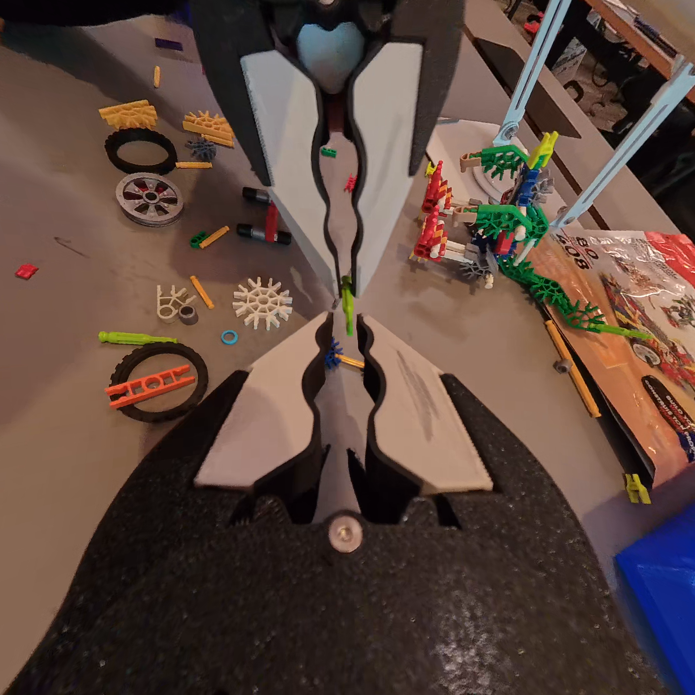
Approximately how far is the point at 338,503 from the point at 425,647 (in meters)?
0.13

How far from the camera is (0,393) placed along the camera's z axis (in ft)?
0.46

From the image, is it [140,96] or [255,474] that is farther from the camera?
[140,96]

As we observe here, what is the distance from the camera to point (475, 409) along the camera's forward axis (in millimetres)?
82

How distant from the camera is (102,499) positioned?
0.13m

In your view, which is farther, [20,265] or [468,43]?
[468,43]

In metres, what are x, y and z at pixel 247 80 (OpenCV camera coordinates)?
(-0.036, -0.097, 0.106)

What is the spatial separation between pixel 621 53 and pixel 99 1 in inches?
84.82

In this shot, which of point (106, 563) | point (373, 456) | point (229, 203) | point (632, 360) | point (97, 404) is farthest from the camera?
point (632, 360)

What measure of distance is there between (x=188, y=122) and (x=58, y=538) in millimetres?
287

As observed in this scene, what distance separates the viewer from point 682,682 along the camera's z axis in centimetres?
16.0

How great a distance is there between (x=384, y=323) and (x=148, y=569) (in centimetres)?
18.8

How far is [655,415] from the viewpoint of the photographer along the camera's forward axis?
22.9 cm

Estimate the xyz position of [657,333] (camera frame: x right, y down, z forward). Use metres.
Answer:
(0.310, -0.014, 0.292)

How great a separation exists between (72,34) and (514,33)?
0.76 metres

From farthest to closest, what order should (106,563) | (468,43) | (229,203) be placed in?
1. (468,43)
2. (229,203)
3. (106,563)

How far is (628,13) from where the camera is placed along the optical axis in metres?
1.33

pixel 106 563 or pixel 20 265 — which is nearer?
pixel 106 563

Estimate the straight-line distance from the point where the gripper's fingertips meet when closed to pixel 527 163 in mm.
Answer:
158

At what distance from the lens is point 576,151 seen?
0.44 meters

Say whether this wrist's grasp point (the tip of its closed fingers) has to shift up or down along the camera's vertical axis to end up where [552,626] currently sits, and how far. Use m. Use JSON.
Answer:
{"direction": "down", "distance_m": 0.054}

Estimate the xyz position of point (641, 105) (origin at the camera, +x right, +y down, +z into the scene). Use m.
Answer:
(1.304, -1.073, 1.294)

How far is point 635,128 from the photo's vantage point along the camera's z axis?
8.43 inches

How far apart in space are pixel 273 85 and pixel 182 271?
12.6 cm

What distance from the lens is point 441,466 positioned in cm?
6.7

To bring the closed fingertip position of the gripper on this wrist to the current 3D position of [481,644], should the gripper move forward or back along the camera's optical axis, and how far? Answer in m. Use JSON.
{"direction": "back", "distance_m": 0.113}

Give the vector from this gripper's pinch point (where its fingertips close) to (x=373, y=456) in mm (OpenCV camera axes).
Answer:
(6, 43, -78)
